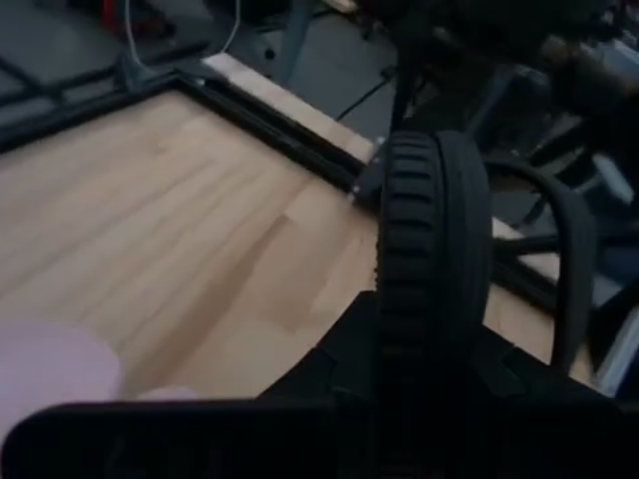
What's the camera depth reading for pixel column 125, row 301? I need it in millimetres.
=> I'd say 408 mm.
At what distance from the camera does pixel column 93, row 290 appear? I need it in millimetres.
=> Pixel column 93, row 290 sits about 404 mm away.
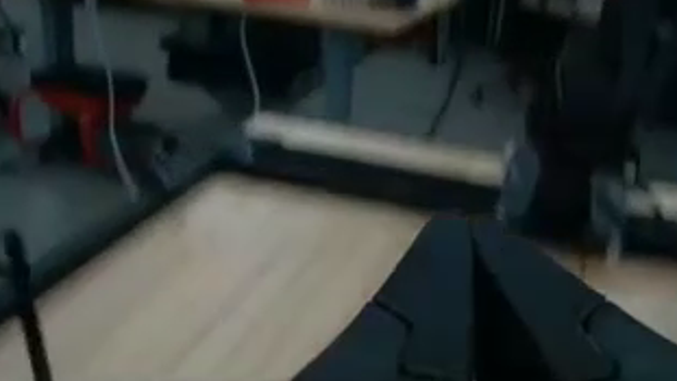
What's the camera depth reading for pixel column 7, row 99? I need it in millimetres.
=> I'd say 3555 mm.
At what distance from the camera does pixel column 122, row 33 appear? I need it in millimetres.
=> Pixel column 122, row 33 sits about 3590 mm away.
